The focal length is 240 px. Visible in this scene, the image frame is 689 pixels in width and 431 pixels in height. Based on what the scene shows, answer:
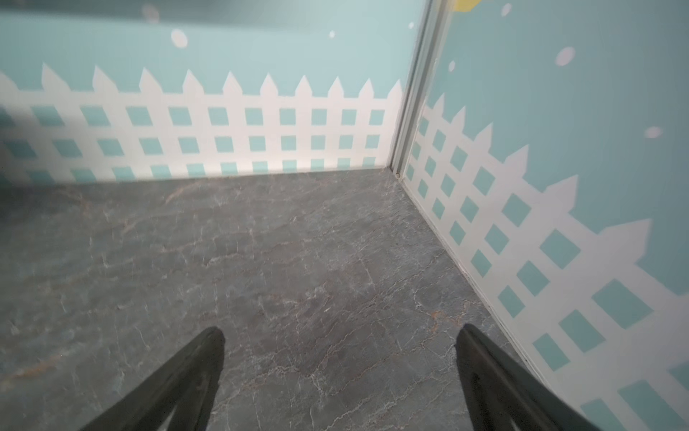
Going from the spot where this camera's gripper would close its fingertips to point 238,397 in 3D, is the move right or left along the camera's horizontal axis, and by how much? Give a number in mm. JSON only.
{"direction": "left", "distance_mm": 90}

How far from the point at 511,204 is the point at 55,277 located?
1.794 feet

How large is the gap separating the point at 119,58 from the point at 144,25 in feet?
0.21

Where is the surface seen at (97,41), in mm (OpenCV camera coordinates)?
(-347, -223, 344)

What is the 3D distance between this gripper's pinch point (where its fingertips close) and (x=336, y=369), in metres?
0.17

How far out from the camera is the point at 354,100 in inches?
18.95

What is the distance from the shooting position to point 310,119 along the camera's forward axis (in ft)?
1.59

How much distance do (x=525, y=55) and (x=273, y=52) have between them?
1.171ft

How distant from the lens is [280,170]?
52.8 cm

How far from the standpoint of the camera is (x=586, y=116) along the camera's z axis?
223mm

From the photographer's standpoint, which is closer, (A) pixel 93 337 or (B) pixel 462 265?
(A) pixel 93 337

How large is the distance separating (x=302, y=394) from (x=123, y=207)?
37.2 centimetres

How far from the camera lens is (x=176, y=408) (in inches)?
2.99

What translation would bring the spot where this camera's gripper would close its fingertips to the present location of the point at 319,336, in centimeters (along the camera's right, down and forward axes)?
(-2.1, 7.8, 16.4)

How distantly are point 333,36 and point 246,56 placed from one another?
149 mm

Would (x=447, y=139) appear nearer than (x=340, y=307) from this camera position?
No

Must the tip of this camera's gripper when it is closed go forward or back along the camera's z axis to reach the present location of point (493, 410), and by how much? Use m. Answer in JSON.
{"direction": "back", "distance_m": 0.021}

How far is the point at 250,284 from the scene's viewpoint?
0.30m

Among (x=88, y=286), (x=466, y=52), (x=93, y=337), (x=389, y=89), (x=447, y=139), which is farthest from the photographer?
(x=389, y=89)

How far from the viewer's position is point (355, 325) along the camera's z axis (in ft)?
0.90

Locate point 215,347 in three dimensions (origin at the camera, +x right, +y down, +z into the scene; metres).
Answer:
(-0.046, 0.048, 0.089)

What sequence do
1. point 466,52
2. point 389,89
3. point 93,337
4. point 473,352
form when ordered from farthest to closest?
1. point 389,89
2. point 466,52
3. point 93,337
4. point 473,352

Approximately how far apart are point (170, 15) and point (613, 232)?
576 millimetres

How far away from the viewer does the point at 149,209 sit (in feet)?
1.23

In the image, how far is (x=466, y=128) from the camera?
36.6 cm

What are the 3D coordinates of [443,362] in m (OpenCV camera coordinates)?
(0.110, 0.150, 0.253)

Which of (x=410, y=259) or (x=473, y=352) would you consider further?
(x=410, y=259)
